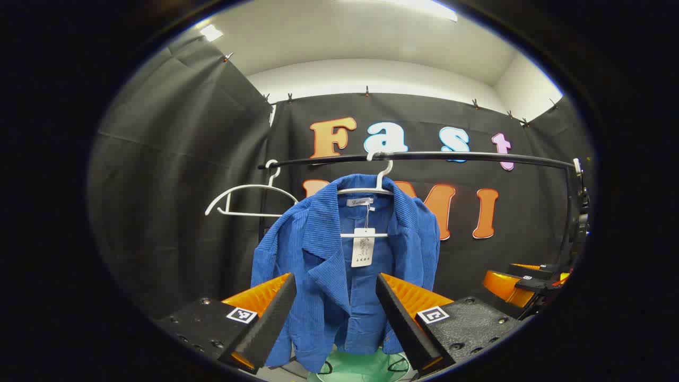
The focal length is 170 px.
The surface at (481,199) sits 632 mm from the camera.
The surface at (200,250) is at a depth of 503 mm.
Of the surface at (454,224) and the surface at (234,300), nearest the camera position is the surface at (234,300).
